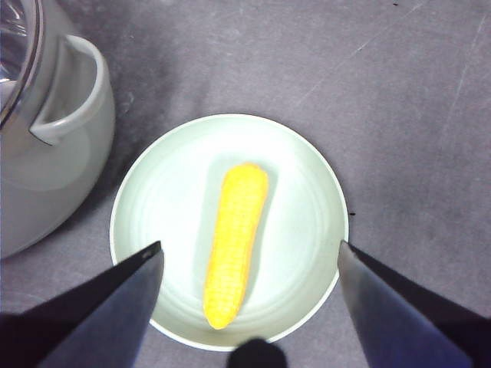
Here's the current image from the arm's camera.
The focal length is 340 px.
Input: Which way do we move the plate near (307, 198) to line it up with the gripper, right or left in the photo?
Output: left
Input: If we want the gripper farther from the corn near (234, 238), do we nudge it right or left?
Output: right
